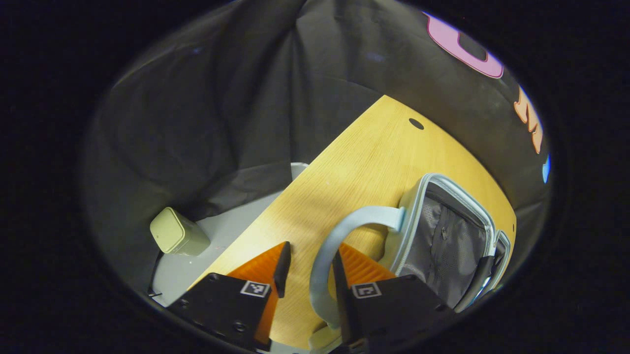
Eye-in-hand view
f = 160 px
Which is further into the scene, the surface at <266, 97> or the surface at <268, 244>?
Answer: The surface at <266, 97>
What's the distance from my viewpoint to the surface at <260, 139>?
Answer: 23.3 inches
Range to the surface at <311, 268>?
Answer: 5.5 inches
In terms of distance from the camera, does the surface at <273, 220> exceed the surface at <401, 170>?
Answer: No
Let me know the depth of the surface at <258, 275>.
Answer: 3.1 inches
